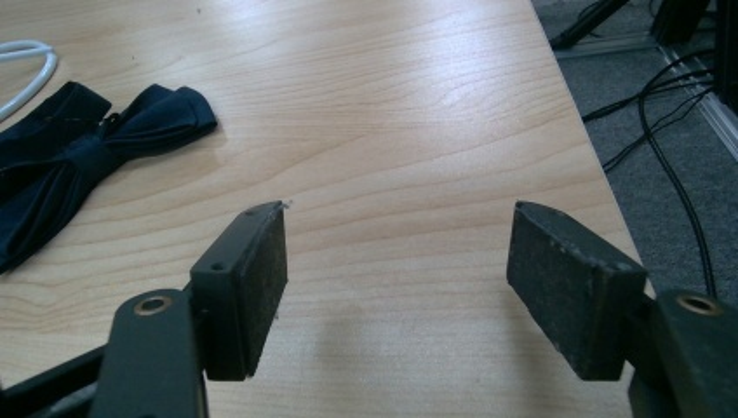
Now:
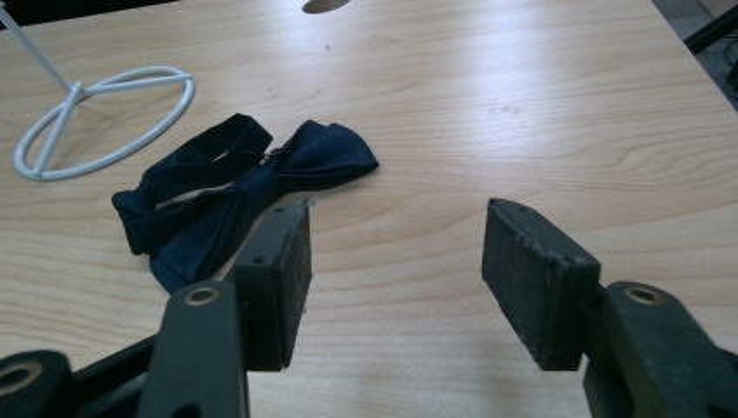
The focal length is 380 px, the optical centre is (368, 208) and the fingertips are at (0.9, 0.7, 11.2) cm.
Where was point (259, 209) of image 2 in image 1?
[95, 180]
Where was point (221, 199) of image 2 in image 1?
[44, 170]
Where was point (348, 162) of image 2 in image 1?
[184, 123]
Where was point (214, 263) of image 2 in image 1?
[35, 237]
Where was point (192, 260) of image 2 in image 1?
[7, 235]
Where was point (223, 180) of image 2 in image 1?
[45, 150]
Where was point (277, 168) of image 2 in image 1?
[107, 134]
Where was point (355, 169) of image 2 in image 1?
[189, 129]
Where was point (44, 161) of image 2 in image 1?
out of view
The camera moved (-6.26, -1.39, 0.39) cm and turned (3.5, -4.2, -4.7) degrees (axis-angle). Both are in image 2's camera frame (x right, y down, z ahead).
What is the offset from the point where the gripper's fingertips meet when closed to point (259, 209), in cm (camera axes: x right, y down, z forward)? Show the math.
Same point in image 1: (95, 180)
Lens distortion: small
Without the rotation = (95, 180) rotated by (-3.5, 4.2, 4.7) degrees = (138, 184)
Disparity in x = 138 - 259 = -121 px
Pixels from centre = 138 - 368 = -230 px
Depth = (focal length * move right - pixels from centre * move ahead) / disparity = (380 * (-6.26) - (-230) * 0.39) / (-121) = (-2378.8 - (-89.7)) / (-121) = -2289.1 / (-121) = 18.9 cm
Right of the camera = (x - centre x) * depth / focal length = (259 - 368) * 18.9 / 380 = -5.4 cm
Down from the camera = (y - centre y) * depth / focal length = (209 - 208) * 18.9 / 380 = 0.0 cm
Offset = (right, down, depth) - fingertips = (-5.4, 0.0, 18.9) - (0.9, 0.7, 11.2) = (-6.3, -0.7, 7.7) cm
If I closed now, would that point be between the fingertips? no
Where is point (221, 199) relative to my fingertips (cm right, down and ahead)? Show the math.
Same point in image 1: (44, 170)
Lens distortion: small
Without the rotation = (44, 170) rotated by (-3.5, 4.2, 4.7) degrees = (94, 171)
Disparity in x = 94 - 221 = -127 px
Pixels from centre = 94 - 368 = -274 px
Depth = (focal length * move right - pixels from centre * move ahead) / disparity = (380 * (-6.26) - (-274) * 0.39) / (-127) = (-2378.8 - (-106.86)) / (-127) = -2271.94 / (-127) = 17.9 cm
Right of the camera = (x - centre x) * depth / focal length = (221 - 368) * 17.9 / 380 = -6.9 cm
Down from the camera = (y - centre y) * depth / focal length = (199 - 208) * 17.9 / 380 = -0.4 cm
Offset = (right, down, depth) - fingertips = (-6.9, -0.4, 17.9) - (0.9, 0.7, 11.2) = (-7.8, -1.1, 6.7) cm
If I closed now, would that point be between the fingertips? no
